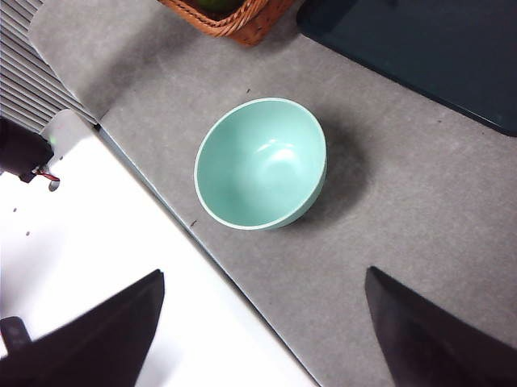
teleop check: sideways distance from claw to the teal bowl at <261, 168> (mm)? 4 millimeters left
The teal bowl at <261, 168>: how far in front of the fingers, along the direction the hand points (mm)? approximately 242 millimeters
